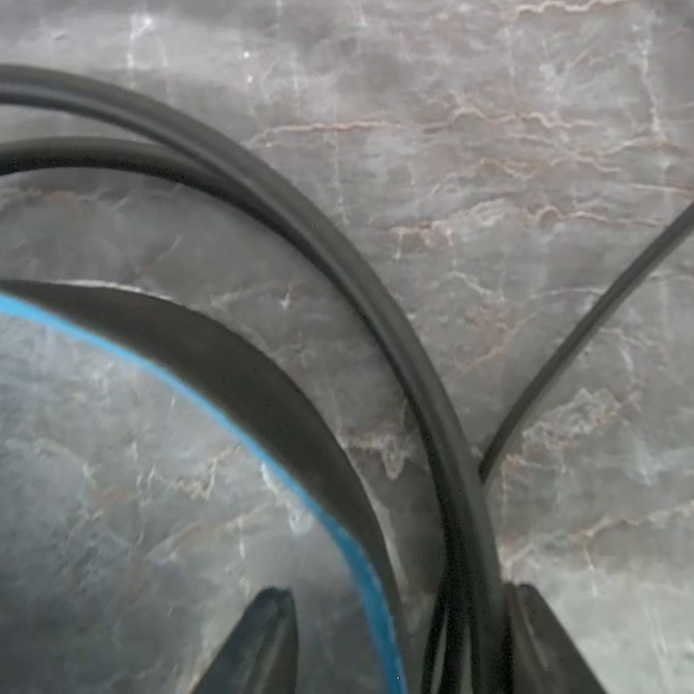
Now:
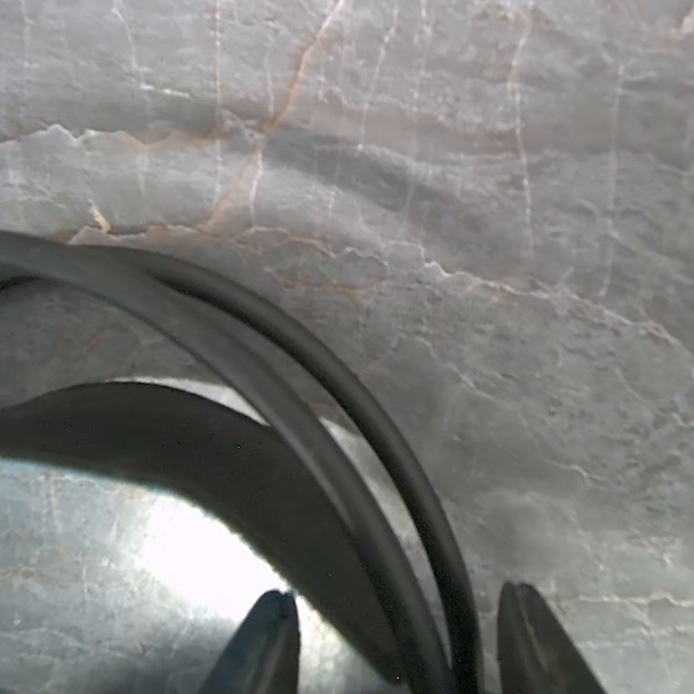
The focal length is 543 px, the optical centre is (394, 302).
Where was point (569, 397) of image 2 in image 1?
[1, 522]
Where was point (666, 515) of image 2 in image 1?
[103, 600]
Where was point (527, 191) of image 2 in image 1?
out of view
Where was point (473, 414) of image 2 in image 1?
out of view
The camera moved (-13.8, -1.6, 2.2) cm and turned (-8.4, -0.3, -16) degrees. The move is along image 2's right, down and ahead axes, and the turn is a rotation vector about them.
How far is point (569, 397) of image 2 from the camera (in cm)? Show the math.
In image 1: (1, 522)
Lens distortion: small, but non-square pixels can throw off triangulation
Depth ~ 11.4 cm
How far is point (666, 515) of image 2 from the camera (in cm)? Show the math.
In image 1: (103, 600)
Lens distortion: small, but non-square pixels can throw off triangulation
Depth ~ 11.4 cm
